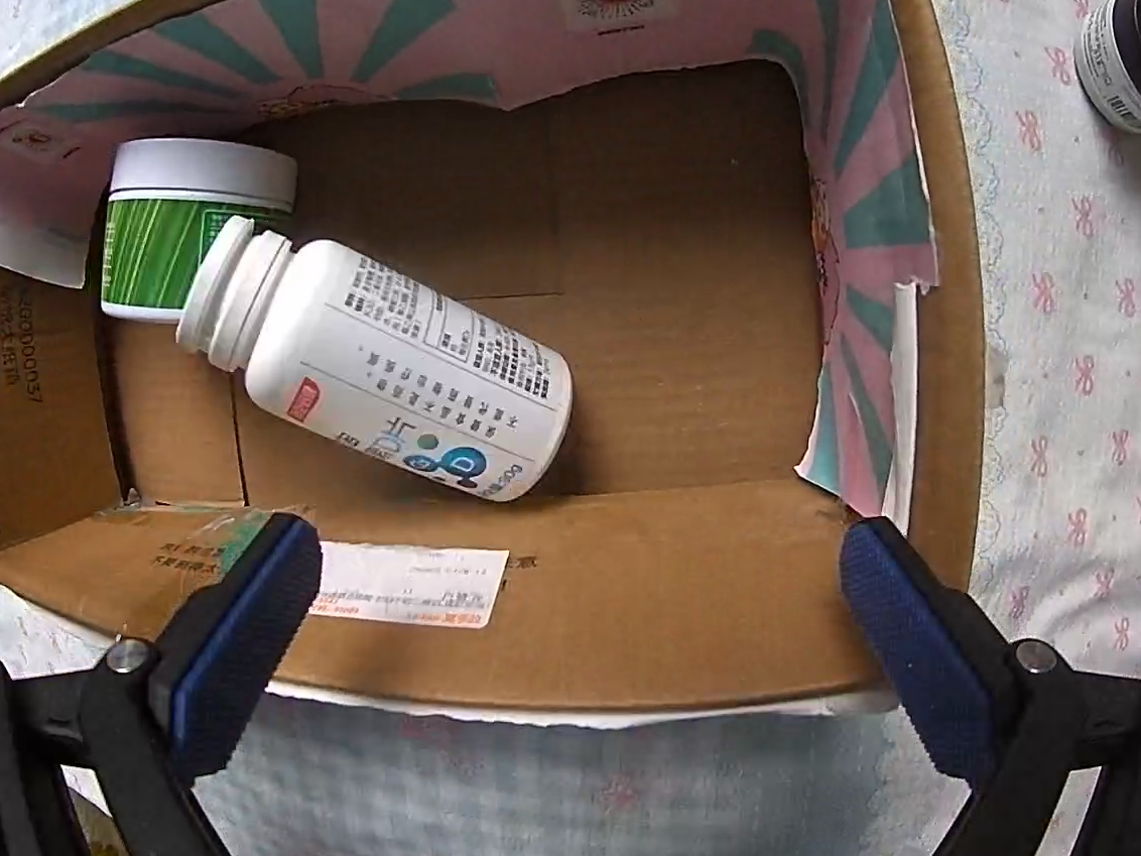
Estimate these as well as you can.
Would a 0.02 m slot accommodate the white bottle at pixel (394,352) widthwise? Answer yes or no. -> no
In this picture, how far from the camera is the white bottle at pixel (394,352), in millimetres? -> 153 mm
